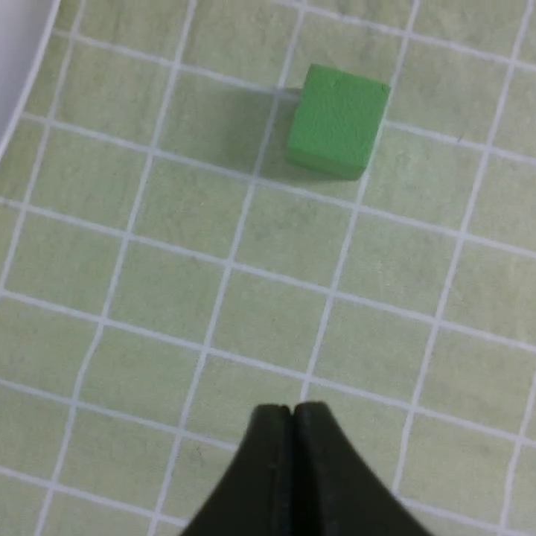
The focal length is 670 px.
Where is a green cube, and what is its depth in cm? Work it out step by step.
Location: (337, 120)
Opposite edges: (294, 110), (376, 135)
Apparent size = sqrt((376 - 294)**2 + (135 - 110)**2) = 86 px
Physical size ~ 3.5 cm
Distance = focal length * physical size / apparent size = 670 * 3.5 / 86 = 27.3 cm
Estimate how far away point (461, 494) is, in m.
0.304
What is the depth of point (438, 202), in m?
0.308
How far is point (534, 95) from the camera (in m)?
0.308
